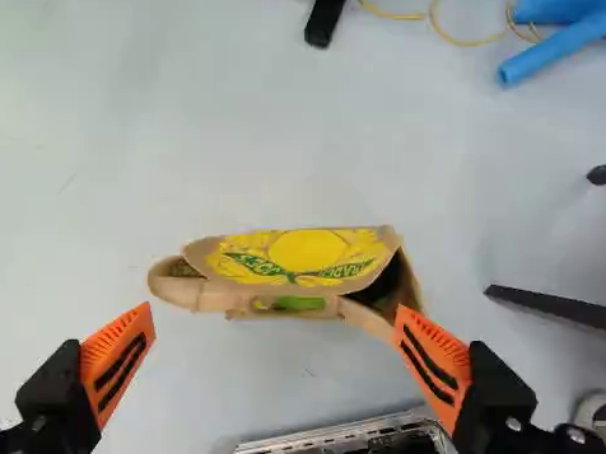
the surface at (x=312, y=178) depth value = 79.5 cm
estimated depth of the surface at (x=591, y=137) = 81.6 cm
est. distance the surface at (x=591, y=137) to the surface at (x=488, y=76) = 29.2 cm
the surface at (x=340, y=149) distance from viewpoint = 80.1 cm
